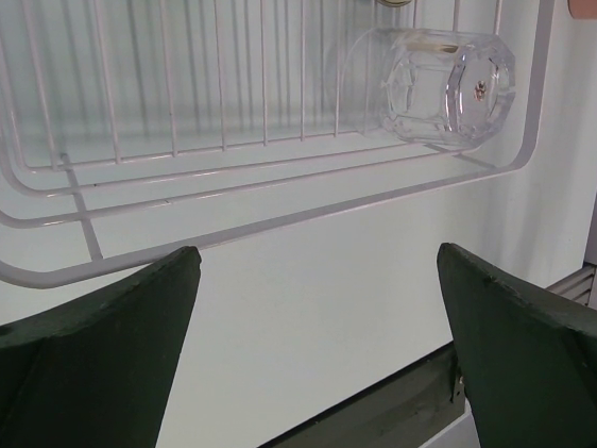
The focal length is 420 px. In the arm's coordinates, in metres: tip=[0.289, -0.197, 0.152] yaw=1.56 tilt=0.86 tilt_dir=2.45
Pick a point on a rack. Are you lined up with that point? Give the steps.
Rack: at (143, 109)
Spot straight below the gripper: (272, 230)
Error right in the image ≈ -0.020 m
Error up in the image ≈ 0.049 m
Image right, in the arm's axes = (cos(yaw), sin(yaw)) = (cos(1.56), sin(1.56)) = (0.011, 1.000)
Image up, in the arm's axes = (-sin(yaw), cos(yaw)) = (-1.000, 0.011)
Move = error right * image right + error up * image up = -0.020 * (0.011, 1.000) + 0.049 * (-1.000, 0.011) = (-0.049, -0.019) m
New position = tip + move = (0.289, -0.197) + (-0.049, -0.019) = (0.240, -0.216) m
Distance to move = sqrt((-0.049)^2 + (-0.019)^2) = 0.053 m
Lined up (within 0.02 m)? 0.053 >= 0.02, so no
